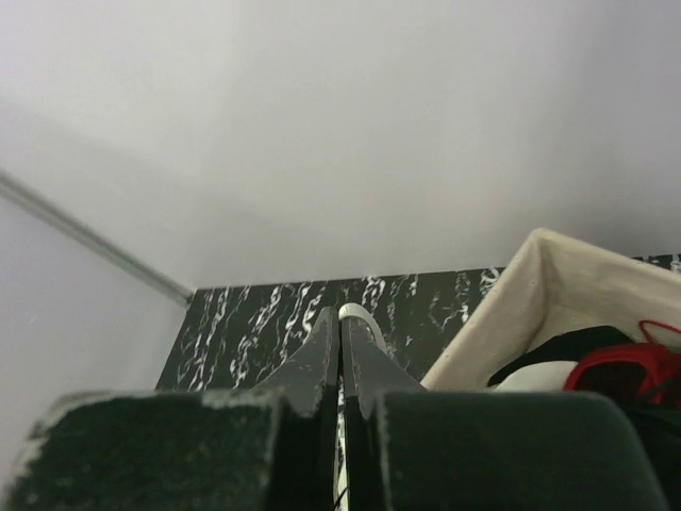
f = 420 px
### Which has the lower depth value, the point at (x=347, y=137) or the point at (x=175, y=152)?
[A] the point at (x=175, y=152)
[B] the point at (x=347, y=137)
[B] the point at (x=347, y=137)

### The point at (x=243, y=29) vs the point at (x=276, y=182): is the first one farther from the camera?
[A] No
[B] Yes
[A] No

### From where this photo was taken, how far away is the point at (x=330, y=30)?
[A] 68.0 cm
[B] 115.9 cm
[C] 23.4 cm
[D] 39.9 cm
[D] 39.9 cm

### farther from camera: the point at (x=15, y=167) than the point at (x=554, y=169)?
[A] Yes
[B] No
[A] Yes

